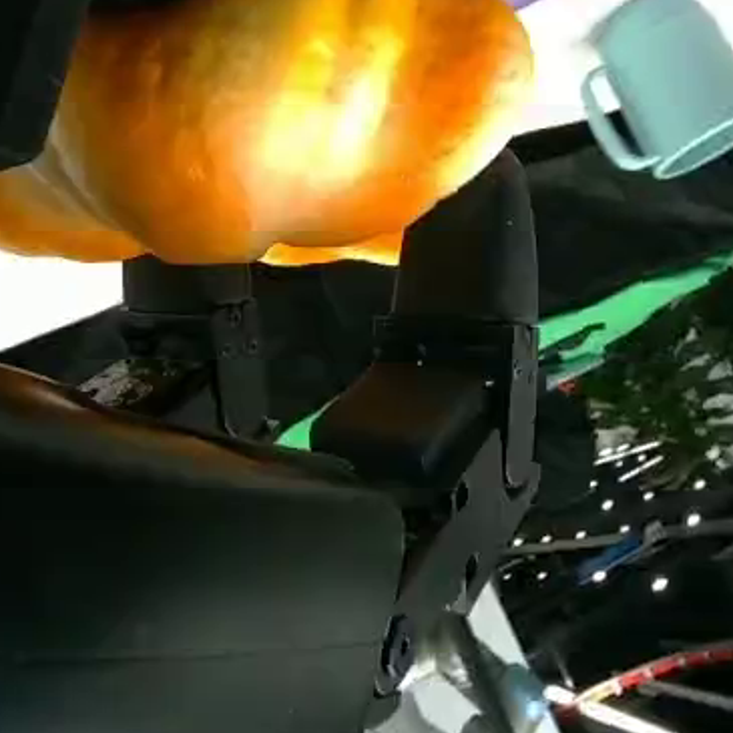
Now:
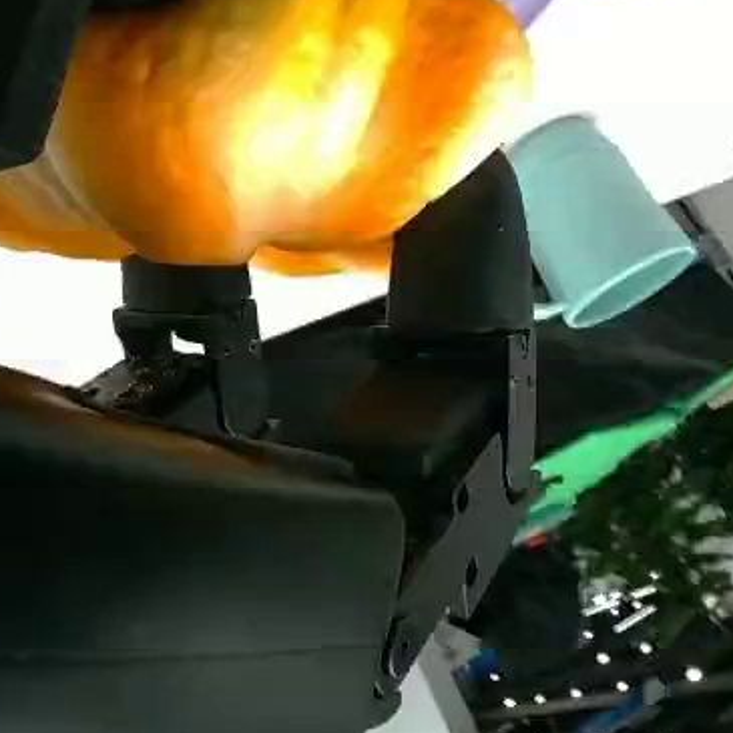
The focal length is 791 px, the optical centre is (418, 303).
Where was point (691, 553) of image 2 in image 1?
[701, 407]
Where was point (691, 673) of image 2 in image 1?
[690, 518]
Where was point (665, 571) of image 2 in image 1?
[675, 423]
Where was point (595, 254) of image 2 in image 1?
[686, 111]
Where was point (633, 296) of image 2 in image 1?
[711, 152]
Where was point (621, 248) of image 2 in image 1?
[711, 106]
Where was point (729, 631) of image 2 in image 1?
[729, 481]
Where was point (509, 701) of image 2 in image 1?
[518, 541]
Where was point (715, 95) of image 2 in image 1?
out of view
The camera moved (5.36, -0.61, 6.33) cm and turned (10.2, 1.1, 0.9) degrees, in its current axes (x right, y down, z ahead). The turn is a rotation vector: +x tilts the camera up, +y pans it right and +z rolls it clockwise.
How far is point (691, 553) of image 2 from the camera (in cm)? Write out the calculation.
In image 1: (701, 407)
Lens distortion: small
With the camera's turn undone = (701, 407) rotated by (-10.2, -1.1, -0.9) degrees = (698, 549)
Shift in x = 698 − 691 = 7 px, too small to triangulate
Depth ≈ 393.8 cm
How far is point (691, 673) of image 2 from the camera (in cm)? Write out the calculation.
In image 1: (690, 518)
Lens distortion: small
With the camera's turn undone = (690, 518) rotated by (-10.2, -1.1, -0.9) degrees = (695, 672)
Shift in x = 695 − 691 = 4 px, too small to triangulate
Depth ≈ 453.8 cm
